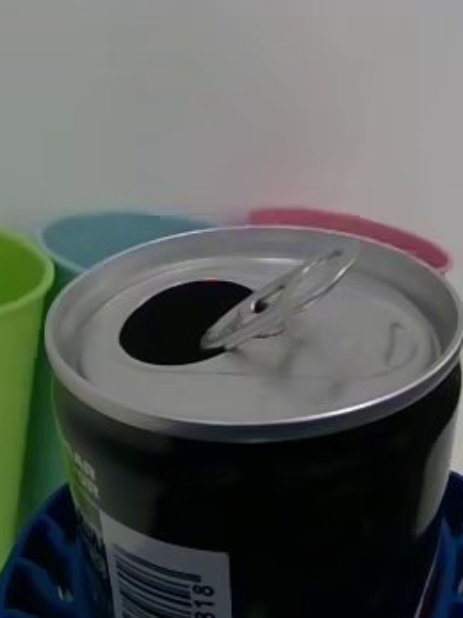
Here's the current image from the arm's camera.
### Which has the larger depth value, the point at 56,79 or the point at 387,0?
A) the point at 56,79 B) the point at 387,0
B

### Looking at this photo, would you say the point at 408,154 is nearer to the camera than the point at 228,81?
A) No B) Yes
A

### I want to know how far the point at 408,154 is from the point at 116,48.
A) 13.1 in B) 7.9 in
A

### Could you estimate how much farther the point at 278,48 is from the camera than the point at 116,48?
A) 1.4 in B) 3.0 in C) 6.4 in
B

